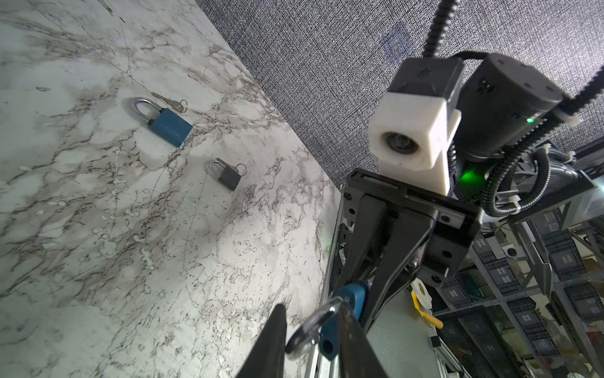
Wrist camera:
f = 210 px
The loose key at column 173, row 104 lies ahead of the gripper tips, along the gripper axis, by 29.1 cm.
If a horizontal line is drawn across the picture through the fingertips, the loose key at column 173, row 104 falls above it.
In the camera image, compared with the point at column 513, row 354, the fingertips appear higher.
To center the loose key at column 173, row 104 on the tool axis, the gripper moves 20.9 cm to the left and 5.7 cm up.
